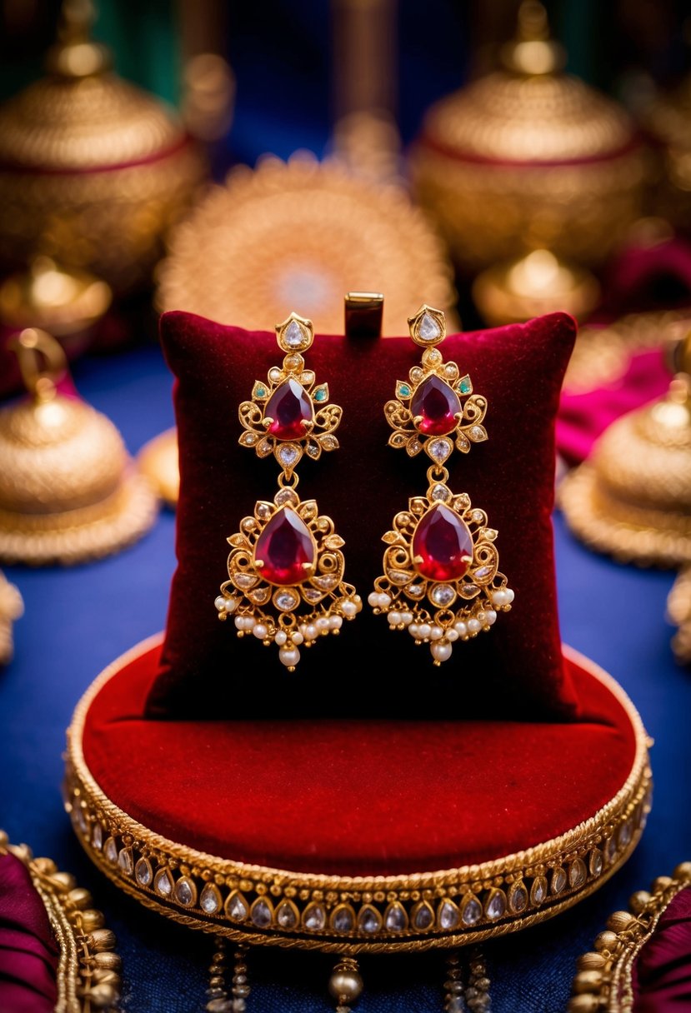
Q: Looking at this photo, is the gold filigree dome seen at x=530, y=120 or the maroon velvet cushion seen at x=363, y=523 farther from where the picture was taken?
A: the gold filigree dome
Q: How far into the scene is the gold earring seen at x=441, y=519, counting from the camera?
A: ~0.404 m
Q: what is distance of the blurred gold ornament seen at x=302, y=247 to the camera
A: ~0.595 m
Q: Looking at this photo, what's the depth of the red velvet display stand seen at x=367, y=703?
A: ~0.418 m
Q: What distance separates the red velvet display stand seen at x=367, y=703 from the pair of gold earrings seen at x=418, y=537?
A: ~0.040 m
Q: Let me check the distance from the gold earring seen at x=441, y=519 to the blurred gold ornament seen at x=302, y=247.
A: ~0.211 m
